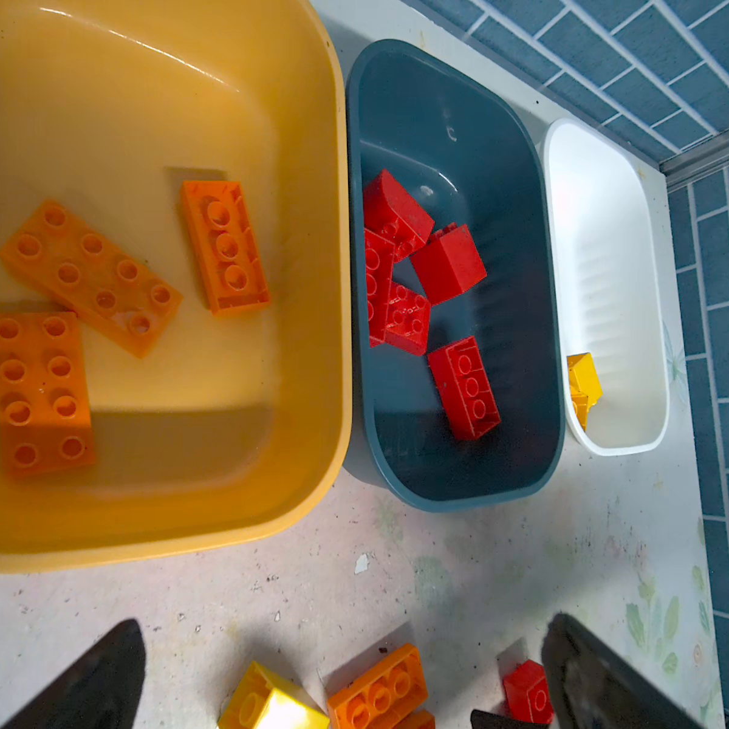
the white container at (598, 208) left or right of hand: right
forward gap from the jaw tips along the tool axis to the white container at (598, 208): 354mm
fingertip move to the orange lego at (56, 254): left: 119mm, up: 60mm, forward: 119mm
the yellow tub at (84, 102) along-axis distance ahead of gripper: 179mm
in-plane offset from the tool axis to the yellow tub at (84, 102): left: 124mm, up: 117mm
